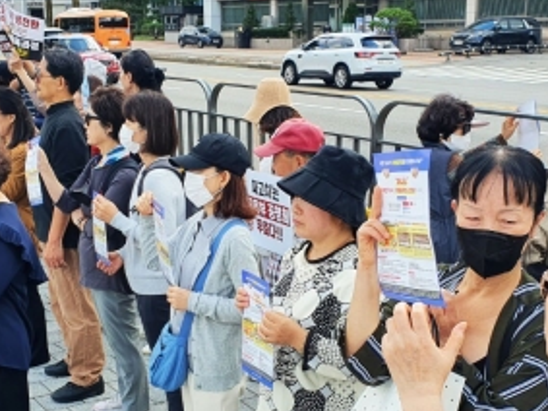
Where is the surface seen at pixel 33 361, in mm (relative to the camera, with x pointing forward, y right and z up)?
(4372, -1227, -796)

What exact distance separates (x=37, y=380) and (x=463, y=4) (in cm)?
4668

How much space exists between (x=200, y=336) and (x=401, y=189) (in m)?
1.76

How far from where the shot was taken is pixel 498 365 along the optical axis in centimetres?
230

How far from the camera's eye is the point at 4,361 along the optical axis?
12.7 ft

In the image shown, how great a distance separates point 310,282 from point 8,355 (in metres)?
1.58

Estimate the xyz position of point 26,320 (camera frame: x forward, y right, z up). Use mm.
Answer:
(4100, -1183, -550)

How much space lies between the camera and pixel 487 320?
241 cm

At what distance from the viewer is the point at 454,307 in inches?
98.2

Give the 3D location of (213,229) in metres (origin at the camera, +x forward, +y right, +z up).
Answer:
(3.95, -0.27, -0.11)

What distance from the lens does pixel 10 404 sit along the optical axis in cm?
399

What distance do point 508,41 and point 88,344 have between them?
125 feet

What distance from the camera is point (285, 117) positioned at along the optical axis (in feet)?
16.1

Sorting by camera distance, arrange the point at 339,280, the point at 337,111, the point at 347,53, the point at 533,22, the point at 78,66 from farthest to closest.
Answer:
the point at 533,22, the point at 347,53, the point at 337,111, the point at 78,66, the point at 339,280

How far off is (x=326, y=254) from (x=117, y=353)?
2.57 meters

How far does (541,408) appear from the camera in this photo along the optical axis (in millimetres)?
2193

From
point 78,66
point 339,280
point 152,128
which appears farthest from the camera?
point 78,66

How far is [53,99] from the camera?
612 centimetres

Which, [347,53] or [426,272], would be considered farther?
[347,53]

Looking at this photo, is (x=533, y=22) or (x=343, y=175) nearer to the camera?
(x=343, y=175)

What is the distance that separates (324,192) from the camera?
122 inches

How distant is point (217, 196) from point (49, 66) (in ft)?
8.69

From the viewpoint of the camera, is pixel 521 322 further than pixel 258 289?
No
